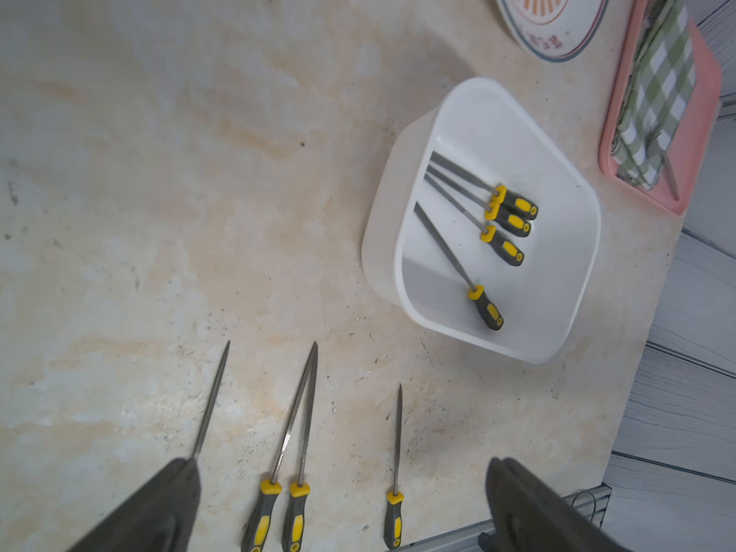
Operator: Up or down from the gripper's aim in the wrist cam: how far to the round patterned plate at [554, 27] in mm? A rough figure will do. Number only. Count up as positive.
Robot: 165
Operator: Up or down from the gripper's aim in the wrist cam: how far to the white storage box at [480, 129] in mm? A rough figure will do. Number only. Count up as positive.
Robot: 82
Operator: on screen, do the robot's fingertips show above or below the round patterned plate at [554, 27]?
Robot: below
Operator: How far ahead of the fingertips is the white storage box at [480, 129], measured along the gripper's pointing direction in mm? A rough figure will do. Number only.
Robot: 212
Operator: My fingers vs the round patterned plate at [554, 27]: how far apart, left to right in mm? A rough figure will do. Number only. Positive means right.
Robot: 221
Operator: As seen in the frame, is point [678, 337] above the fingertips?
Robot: yes
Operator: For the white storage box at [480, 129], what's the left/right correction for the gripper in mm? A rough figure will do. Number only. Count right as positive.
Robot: 121
